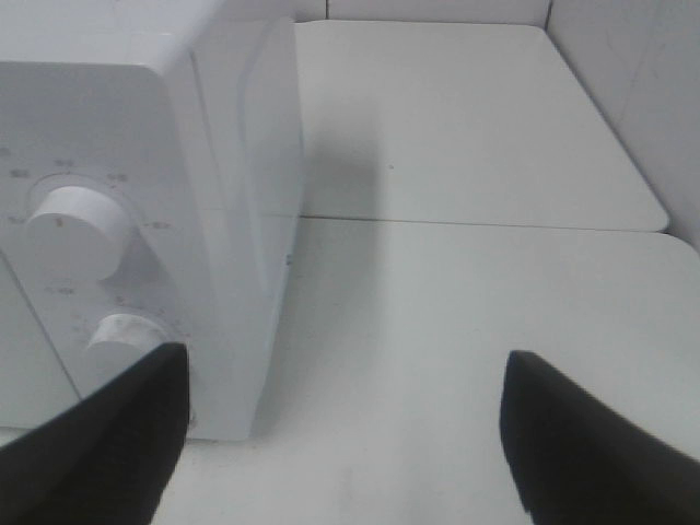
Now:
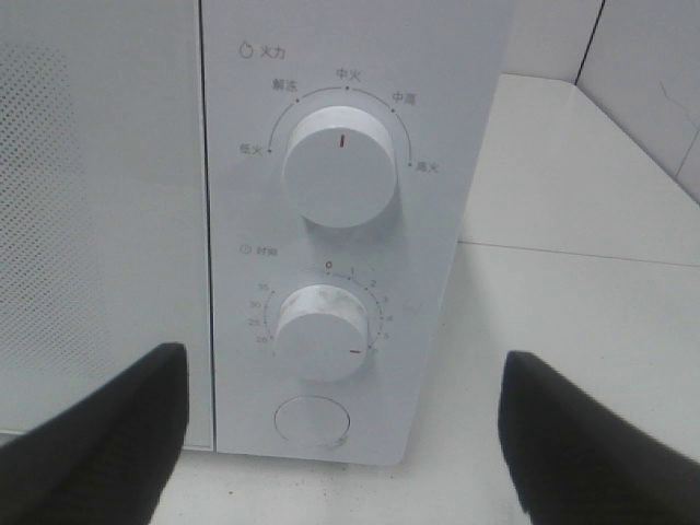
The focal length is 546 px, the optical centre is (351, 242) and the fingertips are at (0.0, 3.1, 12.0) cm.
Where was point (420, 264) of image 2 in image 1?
[191, 295]
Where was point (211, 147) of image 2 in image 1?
out of view
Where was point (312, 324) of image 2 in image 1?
[106, 348]
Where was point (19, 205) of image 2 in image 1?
out of view
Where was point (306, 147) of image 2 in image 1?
[34, 227]
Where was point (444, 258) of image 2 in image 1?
[208, 290]
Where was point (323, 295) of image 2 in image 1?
[117, 324]
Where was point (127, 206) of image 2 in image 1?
out of view
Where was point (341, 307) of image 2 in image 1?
[130, 334]
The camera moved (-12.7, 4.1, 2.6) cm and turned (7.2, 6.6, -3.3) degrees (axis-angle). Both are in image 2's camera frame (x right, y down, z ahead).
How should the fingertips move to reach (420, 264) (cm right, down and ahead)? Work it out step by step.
Same point in image 1: (191, 295)
Lens distortion: small
Corrected for the turn = (191, 295) rotated by (-7.2, -6.6, 3.3) degrees = (111, 357)
Shift in x = 111 - 420 = -309 px
Pixels from centre = 111 - 351 = -240 px
Depth = (focal length * move right - pixels from centre * move ahead) / shift = (546 * (-12.7) - (-240) * 2.6) / (-309) = (-6934.2 - (-624)) / (-309) = -6310.2 / (-309) = 20.4 cm
Right of the camera = (x - centre x) * depth / focal length = (420 - 351) * 20.4 / 546 = 2.6 cm
Down from the camera = (y - centre y) * depth / focal length = (264 - 242) * 20.4 / 546 = 0.8 cm
From the fingertips = (right, down, depth) - fingertips = (2.6, 0.8, 20.4) - (0.0, 3.1, 12.0) = (2.6, -2.3, 8.4) cm
Would the fingertips close on that exact spot? no
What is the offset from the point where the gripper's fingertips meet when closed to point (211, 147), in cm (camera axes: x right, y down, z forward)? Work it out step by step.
Same point in image 1: out of view, so can't triangulate
Estimated depth: about 18.2 cm
Right of the camera = (x - centre x) * depth / focal length = (211 - 351) * 18.2 / 546 = -4.7 cm
Down from the camera = (y - centre y) * depth / focal length = (147 - 242) * 18.2 / 546 = -3.2 cm
From the fingertips = (right, down, depth) - fingertips = (-4.7, -3.2, 18.2) - (0.0, 3.1, 12.0) = (-4.7, -6.3, 6.2) cm
Would the fingertips close on that exact spot? no
